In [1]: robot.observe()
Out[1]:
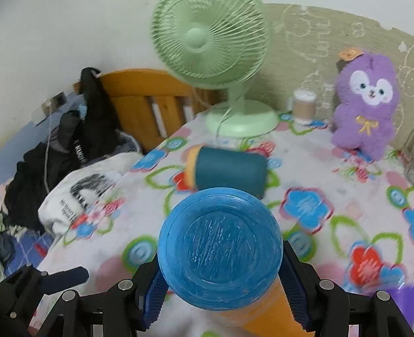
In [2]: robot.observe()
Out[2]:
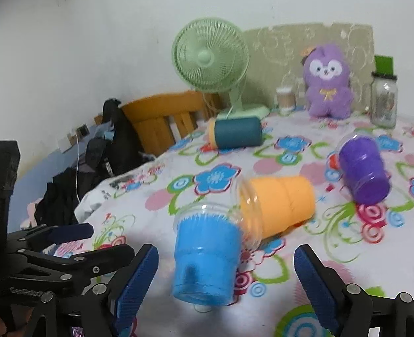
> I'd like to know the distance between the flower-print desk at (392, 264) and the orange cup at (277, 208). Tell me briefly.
Around 14.4 centimeters, point to point.
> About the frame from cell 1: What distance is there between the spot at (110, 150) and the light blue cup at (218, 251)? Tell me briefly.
Somewhere around 91.3 centimeters.
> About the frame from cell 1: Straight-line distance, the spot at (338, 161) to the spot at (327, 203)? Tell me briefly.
Somewhere around 11.6 centimeters.
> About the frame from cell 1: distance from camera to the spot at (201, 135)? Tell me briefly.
About 44.5 centimeters from the camera.
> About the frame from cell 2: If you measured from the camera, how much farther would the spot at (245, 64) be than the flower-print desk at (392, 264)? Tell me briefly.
About 34.8 centimeters further away.
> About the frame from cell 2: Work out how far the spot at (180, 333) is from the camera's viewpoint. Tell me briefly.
Close to 14.1 centimeters.
